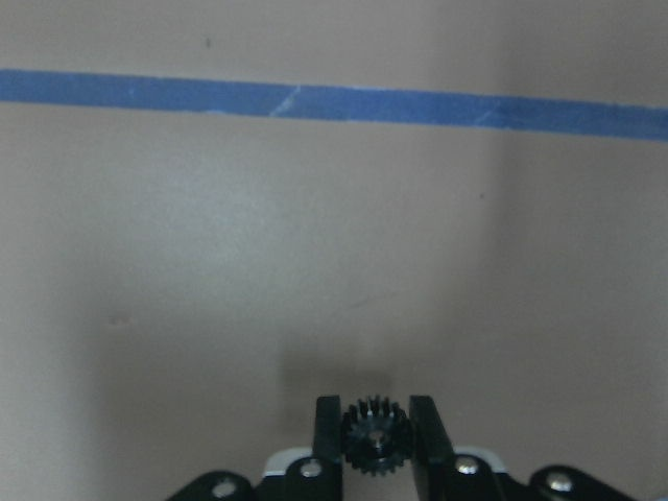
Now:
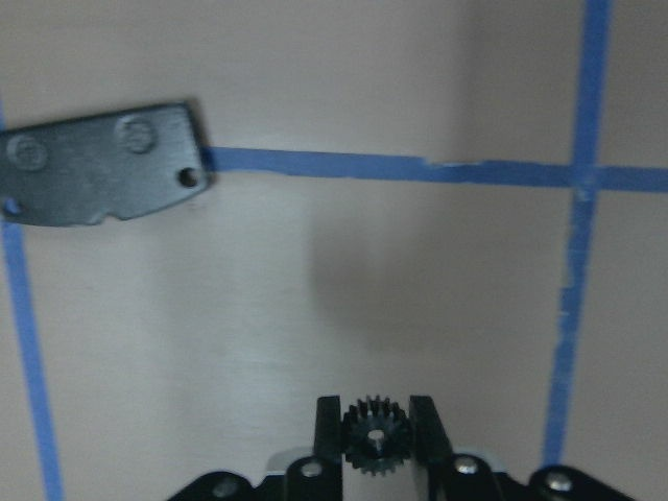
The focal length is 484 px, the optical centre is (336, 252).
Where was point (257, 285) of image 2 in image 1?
out of view
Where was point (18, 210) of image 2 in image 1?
out of view
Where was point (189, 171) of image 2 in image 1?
out of view
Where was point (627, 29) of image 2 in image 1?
out of view
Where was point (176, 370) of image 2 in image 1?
out of view
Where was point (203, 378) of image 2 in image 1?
out of view
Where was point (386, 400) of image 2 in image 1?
on the gripper
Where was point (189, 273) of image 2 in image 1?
out of view
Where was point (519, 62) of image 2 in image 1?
out of view
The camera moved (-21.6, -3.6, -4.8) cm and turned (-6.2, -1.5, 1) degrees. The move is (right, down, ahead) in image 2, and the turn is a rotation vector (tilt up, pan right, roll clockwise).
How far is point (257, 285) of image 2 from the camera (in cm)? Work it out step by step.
Match in image 1: out of view, so can't triangulate
Depth by eye ≈ 21.2 cm
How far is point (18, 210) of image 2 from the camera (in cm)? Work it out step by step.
Match in image 1: out of view, so can't triangulate
Depth by eye ≈ 19.7 cm
